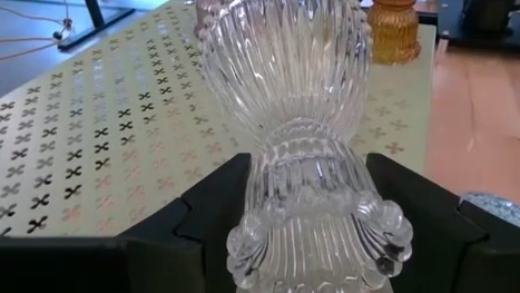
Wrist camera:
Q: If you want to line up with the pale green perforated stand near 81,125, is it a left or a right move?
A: left
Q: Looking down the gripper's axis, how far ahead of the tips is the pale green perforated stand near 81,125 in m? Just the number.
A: 0.062
